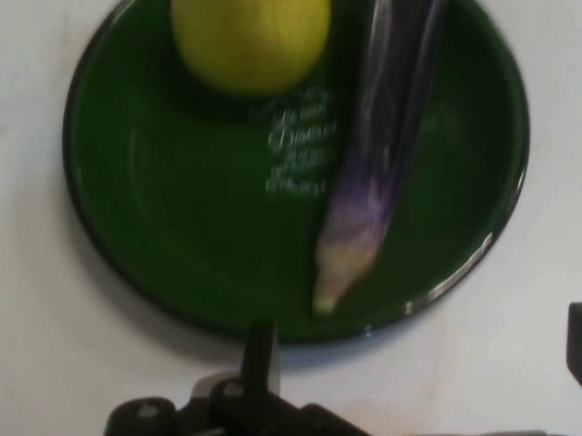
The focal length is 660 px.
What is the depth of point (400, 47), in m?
0.315
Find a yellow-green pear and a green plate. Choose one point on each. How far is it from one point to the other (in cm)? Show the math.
Yellow-green pear: pixel (250, 19), depth ≈ 30.4 cm
Green plate: pixel (166, 208), depth ≈ 33.0 cm
Gap in the image plane ≈ 9.7 cm
Depth gap = 33.0 − 30.4 = 2.6 cm
Total distance = √(gap in the image plane² + depth gap²) = √(9.7² + 2.6²) = 10.0 cm
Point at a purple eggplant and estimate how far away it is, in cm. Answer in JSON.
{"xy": [384, 145], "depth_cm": 31.2}
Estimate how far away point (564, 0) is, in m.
0.383
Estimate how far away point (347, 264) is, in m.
0.296
